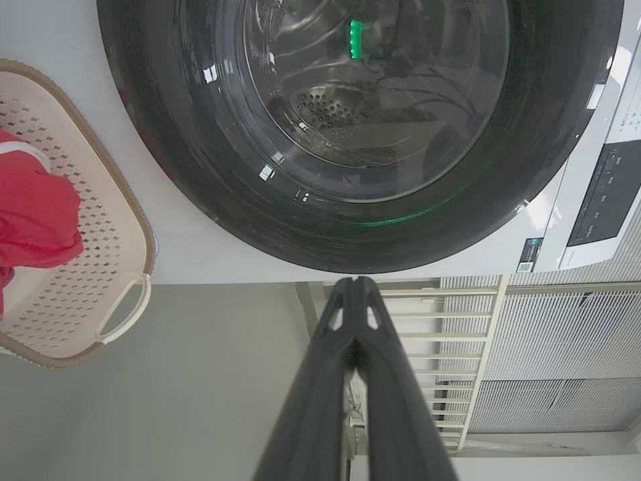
(1) hey which is further back, the surface at column 633, row 171 or the surface at column 59, row 397
Solution: surface at column 59, row 397
(2) whats closer to the camera the surface at column 493, row 217 or the surface at column 368, row 238
Solution: surface at column 493, row 217
(3) Say how far the surface at column 6, row 224 is from the surface at column 368, row 238. Answer in inches. A rough figure will do. Number only.
Solution: 15
(4) Where along the depth axis is the surface at column 6, row 224, counting from the camera? Answer in inches. A rough figure will do. Number only.
Solution: 13
